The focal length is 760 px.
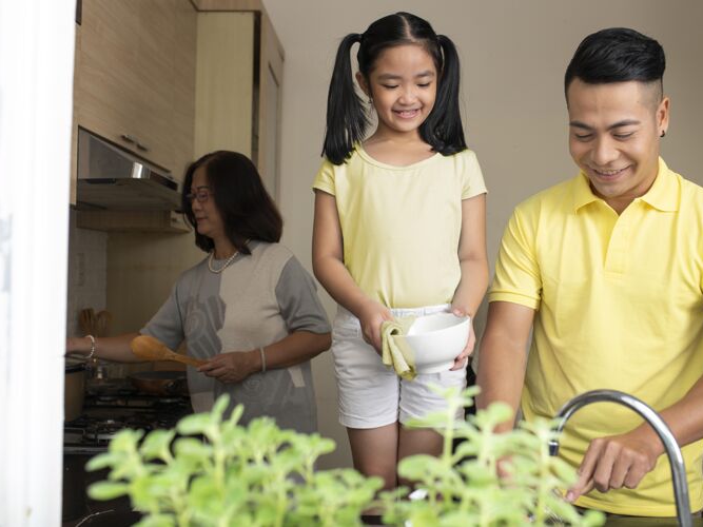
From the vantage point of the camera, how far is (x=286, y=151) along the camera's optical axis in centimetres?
376

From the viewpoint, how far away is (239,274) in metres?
2.13

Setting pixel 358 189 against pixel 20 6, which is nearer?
pixel 20 6

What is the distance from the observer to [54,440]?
628mm

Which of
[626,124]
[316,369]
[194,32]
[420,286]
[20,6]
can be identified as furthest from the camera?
[316,369]

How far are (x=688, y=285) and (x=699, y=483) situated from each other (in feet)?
1.20

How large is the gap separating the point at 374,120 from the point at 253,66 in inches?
31.6

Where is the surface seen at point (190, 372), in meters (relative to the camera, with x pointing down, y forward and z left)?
(0.30, 2.13, 0.45)

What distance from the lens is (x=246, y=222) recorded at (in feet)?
7.13

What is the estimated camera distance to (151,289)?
10.7ft

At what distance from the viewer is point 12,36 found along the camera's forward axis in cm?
61

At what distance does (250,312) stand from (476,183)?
0.78 metres

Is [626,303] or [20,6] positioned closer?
[20,6]

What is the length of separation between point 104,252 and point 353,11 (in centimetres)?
165

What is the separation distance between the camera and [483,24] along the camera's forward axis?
3.70 meters

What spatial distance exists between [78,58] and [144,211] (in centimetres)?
120

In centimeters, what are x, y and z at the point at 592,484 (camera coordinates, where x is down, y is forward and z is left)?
(29, 101, -32)

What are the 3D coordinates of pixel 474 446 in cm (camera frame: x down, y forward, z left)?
(10, 43, -7)

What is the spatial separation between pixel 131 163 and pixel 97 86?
238 millimetres

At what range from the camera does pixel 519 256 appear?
1.47 m

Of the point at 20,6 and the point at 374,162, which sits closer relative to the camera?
the point at 20,6

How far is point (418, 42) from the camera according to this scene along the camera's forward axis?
152 cm

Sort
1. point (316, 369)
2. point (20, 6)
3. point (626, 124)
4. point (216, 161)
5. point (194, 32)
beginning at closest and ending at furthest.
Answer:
point (20, 6) < point (626, 124) < point (216, 161) < point (194, 32) < point (316, 369)
